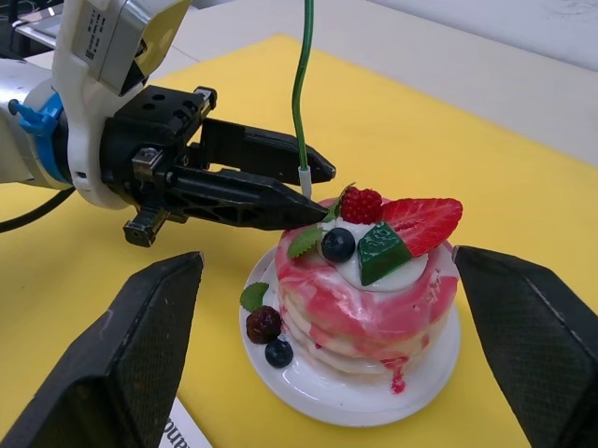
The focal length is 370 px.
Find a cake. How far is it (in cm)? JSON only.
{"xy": [366, 280], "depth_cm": 15.6}
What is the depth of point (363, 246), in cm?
15.6
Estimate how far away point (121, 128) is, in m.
0.17
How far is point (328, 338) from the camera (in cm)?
16.8
